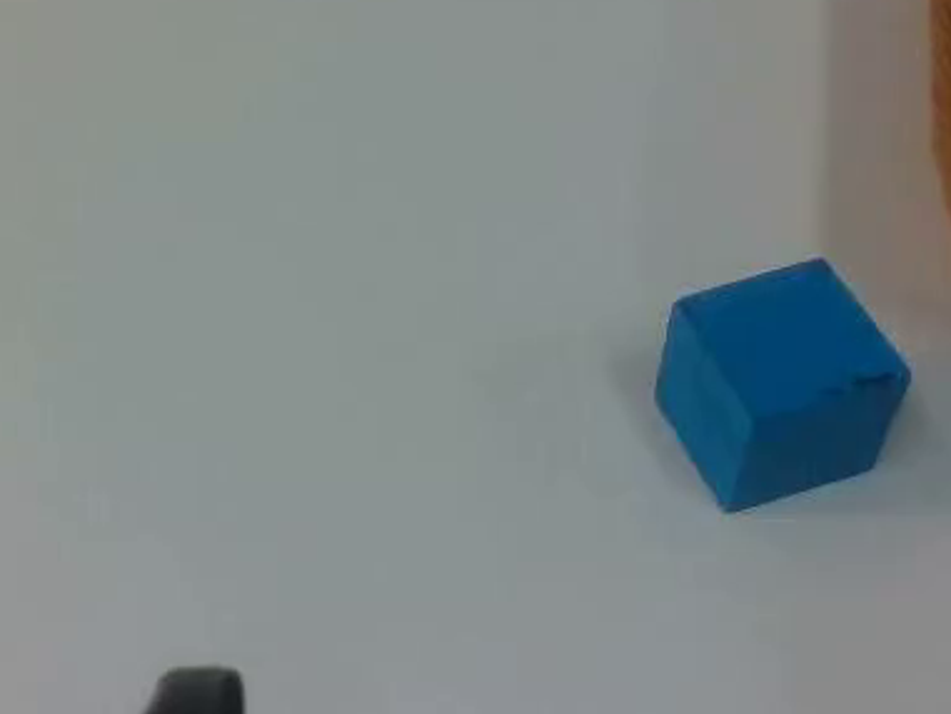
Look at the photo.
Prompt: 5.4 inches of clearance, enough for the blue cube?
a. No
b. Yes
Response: b.

